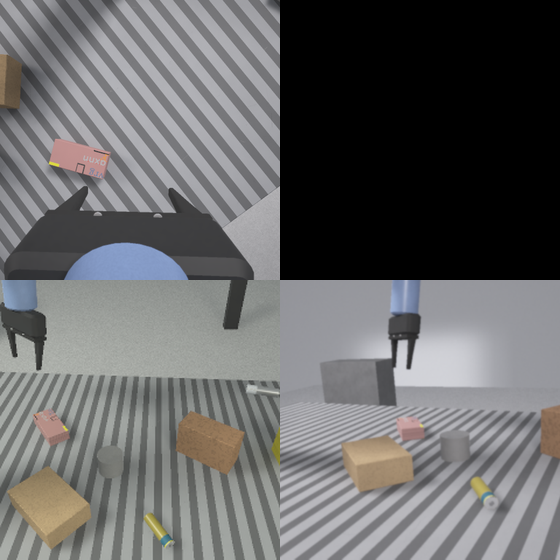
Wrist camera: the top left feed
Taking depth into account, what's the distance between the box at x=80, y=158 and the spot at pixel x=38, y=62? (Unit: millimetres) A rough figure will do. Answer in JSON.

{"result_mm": 154}

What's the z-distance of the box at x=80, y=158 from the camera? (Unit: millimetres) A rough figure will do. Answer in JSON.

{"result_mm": 249}

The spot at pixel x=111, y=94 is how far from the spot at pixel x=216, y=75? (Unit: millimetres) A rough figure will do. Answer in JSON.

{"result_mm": 148}

